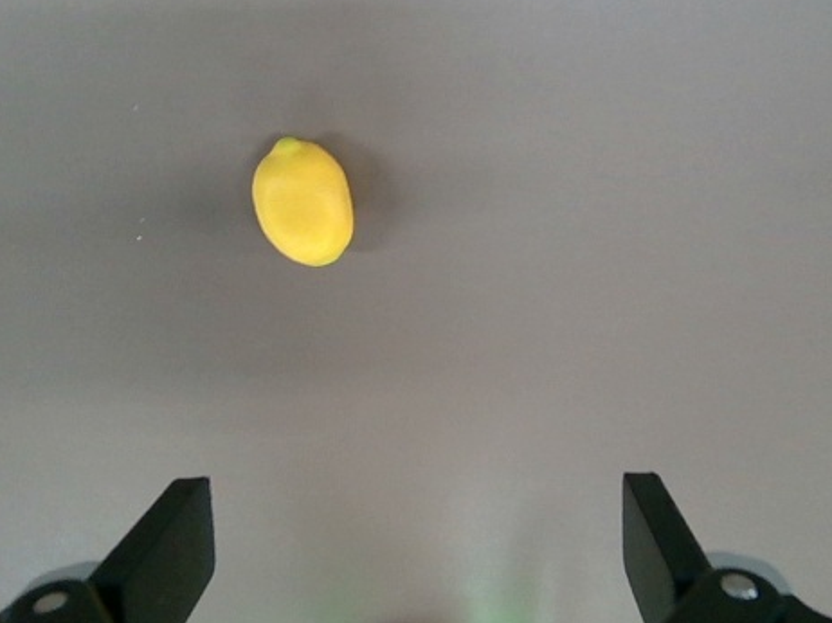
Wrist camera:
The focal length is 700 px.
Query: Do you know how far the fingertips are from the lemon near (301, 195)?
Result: Around 31.7 cm
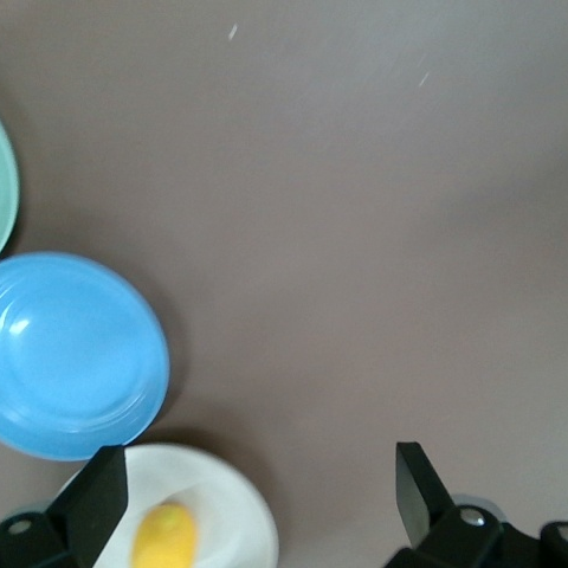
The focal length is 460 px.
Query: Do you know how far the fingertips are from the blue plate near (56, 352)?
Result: Around 33.0 cm
